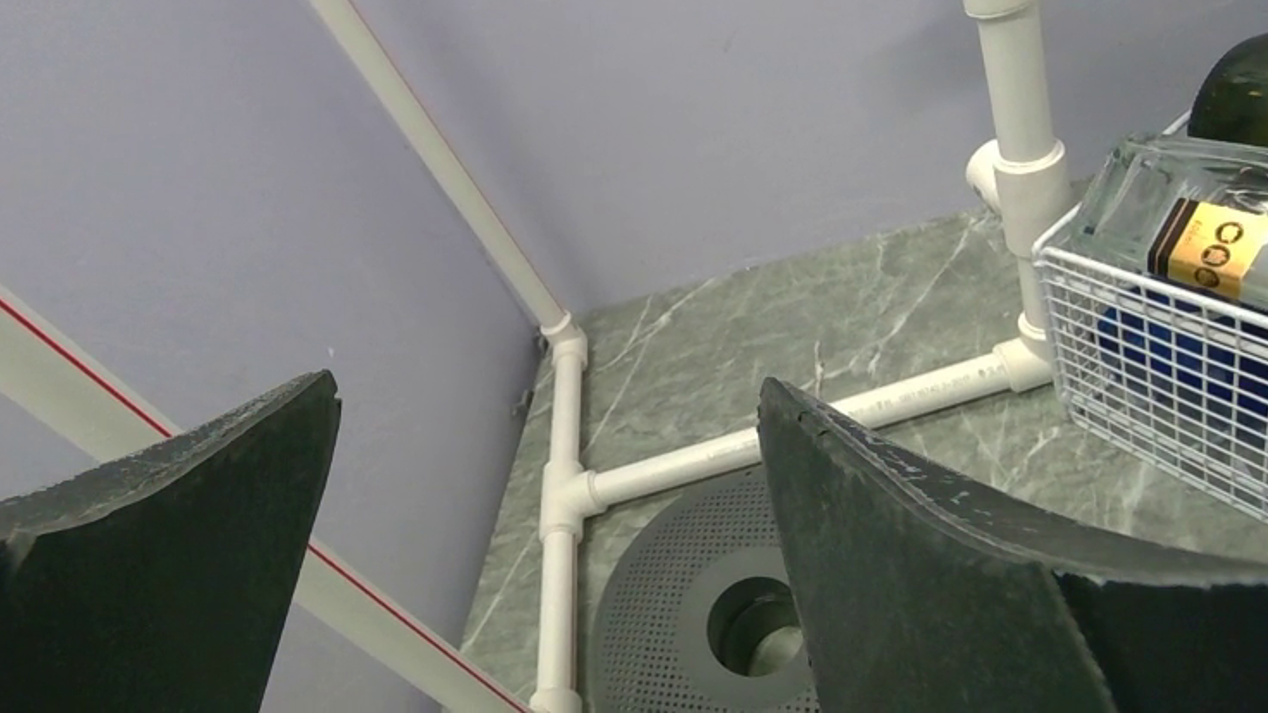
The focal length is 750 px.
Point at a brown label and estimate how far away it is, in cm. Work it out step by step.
Position in the image: (1210, 240)
Opposite edges: (1199, 287), (1222, 207)
Size in pixels = sqrt((1222 - 1199)**2 + (287 - 207)**2) = 83 px
True size ~ 3.5 cm
Distance = focal length * true size / size in pixels = 750 * 3.5 / 83 = 31.6 cm
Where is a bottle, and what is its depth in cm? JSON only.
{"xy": [1251, 105], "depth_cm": 35.5}
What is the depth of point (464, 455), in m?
0.671
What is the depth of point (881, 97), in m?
0.593
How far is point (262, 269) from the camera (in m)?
0.521
